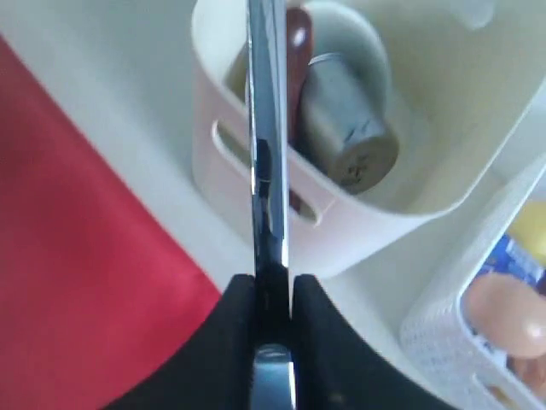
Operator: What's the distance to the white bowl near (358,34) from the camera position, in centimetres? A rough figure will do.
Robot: Roughly 33 cm.
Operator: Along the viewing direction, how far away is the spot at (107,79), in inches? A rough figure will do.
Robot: About 15 in.
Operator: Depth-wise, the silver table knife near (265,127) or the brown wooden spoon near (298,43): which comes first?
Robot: Pretty sure it's the silver table knife.
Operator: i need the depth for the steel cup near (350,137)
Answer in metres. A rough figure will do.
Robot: Close to 0.28 m.
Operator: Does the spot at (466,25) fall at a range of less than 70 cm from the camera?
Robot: Yes.
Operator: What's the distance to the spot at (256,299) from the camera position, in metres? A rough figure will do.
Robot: Roughly 0.10 m.
